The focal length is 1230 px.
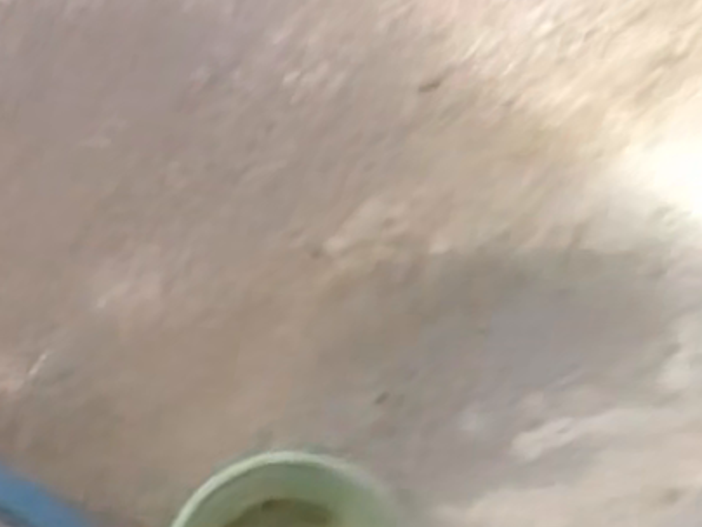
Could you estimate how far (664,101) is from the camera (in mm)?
877

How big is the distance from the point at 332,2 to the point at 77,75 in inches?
7.34

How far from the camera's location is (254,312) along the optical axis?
2.728 feet

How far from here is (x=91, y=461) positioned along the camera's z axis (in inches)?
31.91

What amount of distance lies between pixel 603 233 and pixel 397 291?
0.15 m

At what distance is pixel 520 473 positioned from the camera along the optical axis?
2.726 ft

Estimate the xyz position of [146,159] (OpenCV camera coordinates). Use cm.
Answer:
(-14.0, -7.1, 83.5)

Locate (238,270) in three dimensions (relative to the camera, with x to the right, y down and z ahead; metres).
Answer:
(-0.076, 0.005, 0.833)

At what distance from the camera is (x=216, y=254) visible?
2.726 feet

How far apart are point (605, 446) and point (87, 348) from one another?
13.82 inches

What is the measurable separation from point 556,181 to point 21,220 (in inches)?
14.48

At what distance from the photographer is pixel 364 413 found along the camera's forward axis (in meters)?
0.83

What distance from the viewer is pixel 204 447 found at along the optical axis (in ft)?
2.69

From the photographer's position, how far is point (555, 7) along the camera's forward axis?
879mm

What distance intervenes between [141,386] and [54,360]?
6.1 cm

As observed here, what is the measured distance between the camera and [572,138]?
869 mm

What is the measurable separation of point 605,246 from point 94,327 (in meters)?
0.35

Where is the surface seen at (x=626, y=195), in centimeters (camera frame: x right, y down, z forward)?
(18.7, -4.6, 86.5)
